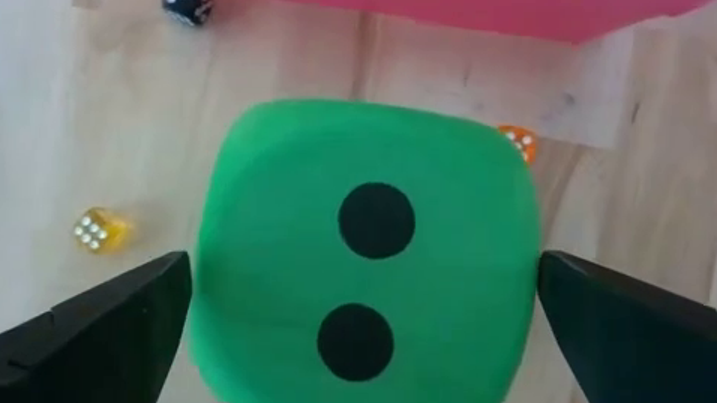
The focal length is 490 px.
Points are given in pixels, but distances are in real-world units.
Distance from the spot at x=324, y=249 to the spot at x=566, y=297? 50 millimetres or so.
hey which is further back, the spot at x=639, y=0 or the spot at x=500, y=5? The spot at x=500, y=5 is more distant.
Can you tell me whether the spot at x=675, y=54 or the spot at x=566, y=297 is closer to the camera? The spot at x=566, y=297 is nearer.
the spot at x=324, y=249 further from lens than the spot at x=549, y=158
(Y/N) N
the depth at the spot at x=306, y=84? Maybe 185 millimetres.
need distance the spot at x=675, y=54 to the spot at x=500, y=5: 82 millimetres or so.
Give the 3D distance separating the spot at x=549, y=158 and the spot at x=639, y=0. It's about 66 millimetres.
